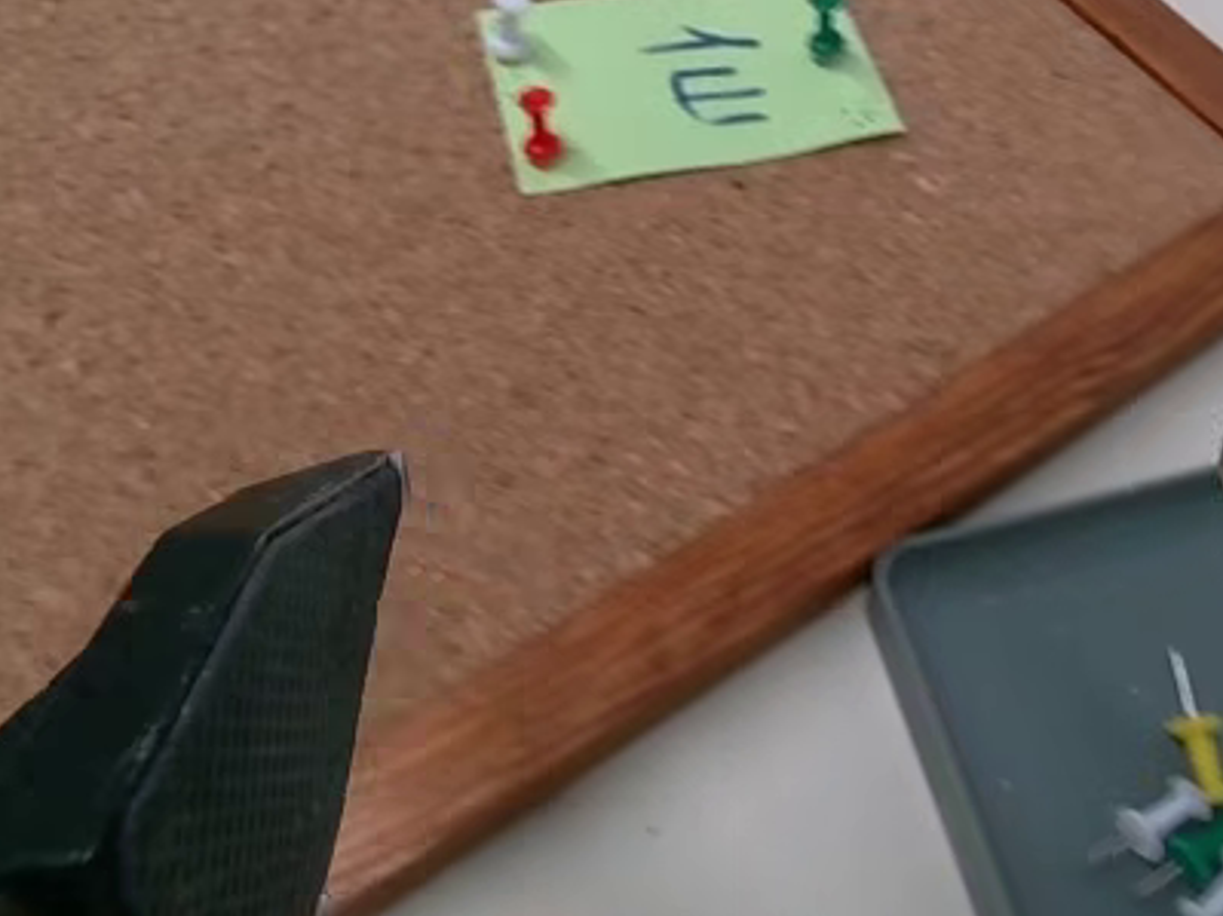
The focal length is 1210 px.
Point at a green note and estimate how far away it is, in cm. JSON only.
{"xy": [691, 78], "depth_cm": 24.4}
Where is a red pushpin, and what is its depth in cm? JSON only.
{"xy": [547, 148], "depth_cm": 22.6}
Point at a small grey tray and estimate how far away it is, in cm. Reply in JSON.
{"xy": [1022, 632], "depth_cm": 19.5}
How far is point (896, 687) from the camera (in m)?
0.19
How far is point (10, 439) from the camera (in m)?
0.19
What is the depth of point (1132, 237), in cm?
23.5
